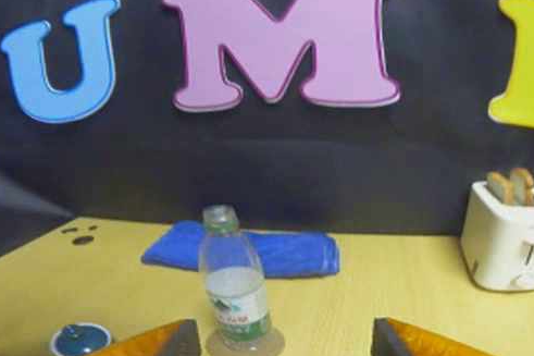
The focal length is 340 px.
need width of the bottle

59 millimetres

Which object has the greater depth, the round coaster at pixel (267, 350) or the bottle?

the round coaster

